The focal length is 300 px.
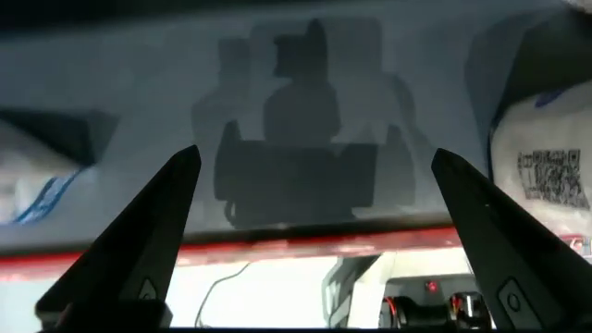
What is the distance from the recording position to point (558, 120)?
5.09 inches

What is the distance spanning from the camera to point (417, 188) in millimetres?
181

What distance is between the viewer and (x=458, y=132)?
18.2cm

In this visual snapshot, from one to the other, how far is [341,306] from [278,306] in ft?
0.854

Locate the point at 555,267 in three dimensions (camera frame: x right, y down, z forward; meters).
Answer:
(0.061, 0.023, 0.072)

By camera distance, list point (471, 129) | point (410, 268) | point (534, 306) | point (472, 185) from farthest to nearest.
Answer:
point (410, 268) → point (471, 129) → point (472, 185) → point (534, 306)

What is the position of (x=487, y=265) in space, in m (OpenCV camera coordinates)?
(0.059, 0.029, 0.094)

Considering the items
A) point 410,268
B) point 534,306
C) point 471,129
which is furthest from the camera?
point 410,268

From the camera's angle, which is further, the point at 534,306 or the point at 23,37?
the point at 23,37

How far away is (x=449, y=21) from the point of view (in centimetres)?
18.5

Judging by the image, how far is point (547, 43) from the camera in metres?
0.183

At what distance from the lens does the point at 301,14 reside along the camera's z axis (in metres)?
0.187

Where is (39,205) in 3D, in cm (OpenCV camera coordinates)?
(-14.5, 1.9, 17.0)

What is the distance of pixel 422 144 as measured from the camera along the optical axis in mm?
182

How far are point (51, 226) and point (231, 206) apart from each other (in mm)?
111

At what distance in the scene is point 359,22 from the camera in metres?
0.186

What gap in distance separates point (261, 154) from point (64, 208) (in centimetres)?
12.5

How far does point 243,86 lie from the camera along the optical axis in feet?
0.608

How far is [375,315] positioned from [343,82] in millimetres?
856

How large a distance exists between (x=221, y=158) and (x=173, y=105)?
0.145 feet

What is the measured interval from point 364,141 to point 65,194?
0.184 metres

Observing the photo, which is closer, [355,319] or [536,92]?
[536,92]

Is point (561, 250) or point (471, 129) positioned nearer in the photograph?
point (561, 250)
